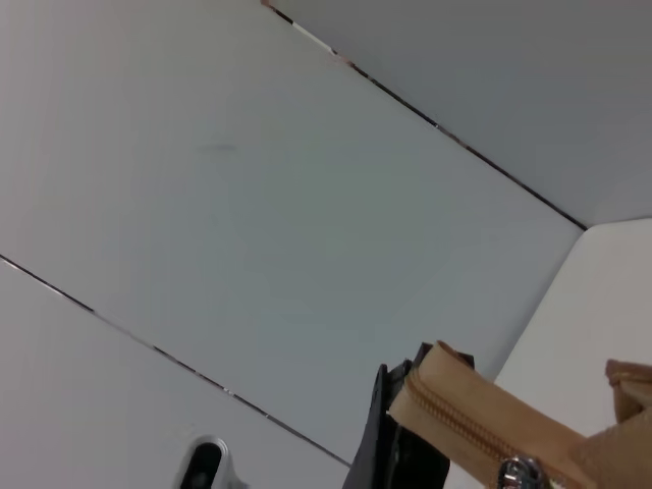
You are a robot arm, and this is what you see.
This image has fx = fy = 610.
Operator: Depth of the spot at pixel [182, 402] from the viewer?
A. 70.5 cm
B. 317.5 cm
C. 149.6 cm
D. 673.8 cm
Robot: A
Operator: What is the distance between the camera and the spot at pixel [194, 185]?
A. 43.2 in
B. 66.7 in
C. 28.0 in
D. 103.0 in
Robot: C
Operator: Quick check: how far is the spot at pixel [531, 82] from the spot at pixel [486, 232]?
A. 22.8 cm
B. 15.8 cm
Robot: A
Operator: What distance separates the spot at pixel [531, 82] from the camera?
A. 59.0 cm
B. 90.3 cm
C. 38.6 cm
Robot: A
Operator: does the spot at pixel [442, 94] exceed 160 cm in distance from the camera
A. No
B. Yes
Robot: A
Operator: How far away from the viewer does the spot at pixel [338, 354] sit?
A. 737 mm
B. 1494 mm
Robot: A
